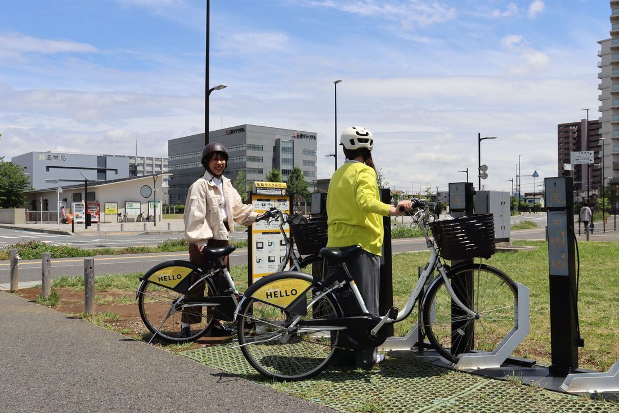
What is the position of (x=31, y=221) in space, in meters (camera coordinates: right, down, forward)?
(-25.49, 1.34, 49.47)

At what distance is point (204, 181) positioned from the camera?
539 centimetres

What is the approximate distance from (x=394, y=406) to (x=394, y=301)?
421 cm

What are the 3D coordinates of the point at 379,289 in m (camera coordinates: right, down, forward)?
(0.64, 0.75, 4.91)

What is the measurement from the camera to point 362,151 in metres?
4.45

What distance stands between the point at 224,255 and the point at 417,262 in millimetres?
9376

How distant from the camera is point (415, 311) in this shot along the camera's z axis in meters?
7.16

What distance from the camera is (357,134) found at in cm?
441

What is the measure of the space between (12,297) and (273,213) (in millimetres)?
5433

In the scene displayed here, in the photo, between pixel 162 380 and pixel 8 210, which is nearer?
pixel 162 380

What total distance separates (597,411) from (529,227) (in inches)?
1517

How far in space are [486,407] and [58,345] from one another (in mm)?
3968

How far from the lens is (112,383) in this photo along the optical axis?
13.1ft

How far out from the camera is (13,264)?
8977mm

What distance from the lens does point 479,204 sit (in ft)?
18.0

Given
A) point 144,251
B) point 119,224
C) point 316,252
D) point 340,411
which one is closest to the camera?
point 340,411

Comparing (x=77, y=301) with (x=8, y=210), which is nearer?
(x=77, y=301)

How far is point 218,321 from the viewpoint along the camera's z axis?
564cm

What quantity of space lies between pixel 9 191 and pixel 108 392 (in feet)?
206

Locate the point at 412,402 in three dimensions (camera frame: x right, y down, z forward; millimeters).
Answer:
(679, 1295, 3562)

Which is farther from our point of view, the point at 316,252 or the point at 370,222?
the point at 316,252

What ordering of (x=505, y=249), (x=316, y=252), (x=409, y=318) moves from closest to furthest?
(x=316, y=252), (x=409, y=318), (x=505, y=249)

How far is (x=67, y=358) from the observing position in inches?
186
